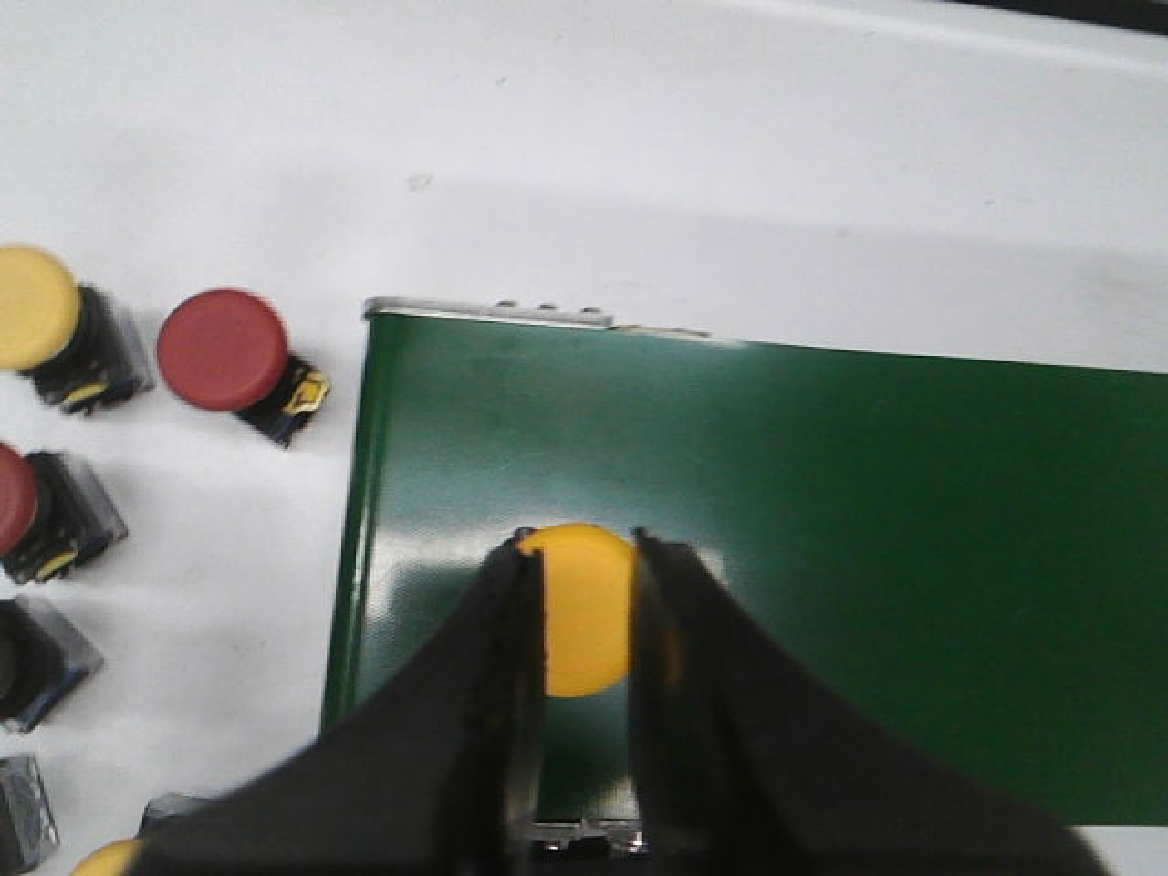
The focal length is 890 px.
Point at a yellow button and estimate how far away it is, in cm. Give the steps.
Position in the image: (583, 603)
Opposite edges: (571, 525), (604, 688)
Apparent span = √((604 − 571)² + (688 − 525)²) = 166 px
Real span ≈ 2.4 cm
Distance = focal length × real span / apparent span = 890 × 2.4 / 166 = 12.9 cm
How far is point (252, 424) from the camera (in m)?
0.31
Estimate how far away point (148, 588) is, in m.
0.33
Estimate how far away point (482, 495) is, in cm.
27.8
